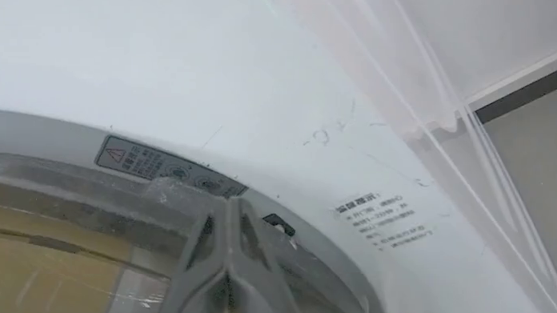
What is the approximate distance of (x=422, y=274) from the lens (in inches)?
9.06

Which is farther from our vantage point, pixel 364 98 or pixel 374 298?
pixel 374 298

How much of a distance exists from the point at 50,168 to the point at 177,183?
5.0cm

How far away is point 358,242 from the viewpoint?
211 millimetres

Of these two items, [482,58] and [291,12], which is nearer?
[291,12]

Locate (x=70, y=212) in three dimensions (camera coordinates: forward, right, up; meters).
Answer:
(0.136, -0.077, -0.020)

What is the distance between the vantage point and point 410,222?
7.75 inches

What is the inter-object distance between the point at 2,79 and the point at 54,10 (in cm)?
4.4

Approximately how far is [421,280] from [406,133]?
4.29 inches

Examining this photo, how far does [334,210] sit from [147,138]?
0.09 meters

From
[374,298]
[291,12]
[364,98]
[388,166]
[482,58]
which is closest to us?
[291,12]

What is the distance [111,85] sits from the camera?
14.7 centimetres

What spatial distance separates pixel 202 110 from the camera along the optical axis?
0.506ft

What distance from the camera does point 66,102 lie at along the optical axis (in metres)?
0.15

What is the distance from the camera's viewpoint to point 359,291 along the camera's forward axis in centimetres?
22.7

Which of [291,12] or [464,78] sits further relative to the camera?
[464,78]

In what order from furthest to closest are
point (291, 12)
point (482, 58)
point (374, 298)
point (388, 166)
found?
point (482, 58) > point (374, 298) > point (388, 166) > point (291, 12)

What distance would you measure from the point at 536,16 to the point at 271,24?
680 mm

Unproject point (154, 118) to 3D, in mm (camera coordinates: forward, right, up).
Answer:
(158, -51, 16)

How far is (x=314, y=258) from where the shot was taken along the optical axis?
18.7 cm

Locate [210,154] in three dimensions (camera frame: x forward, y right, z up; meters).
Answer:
(0.170, -0.030, 0.001)

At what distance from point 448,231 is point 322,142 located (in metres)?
0.09

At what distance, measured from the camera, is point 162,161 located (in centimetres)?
16.8
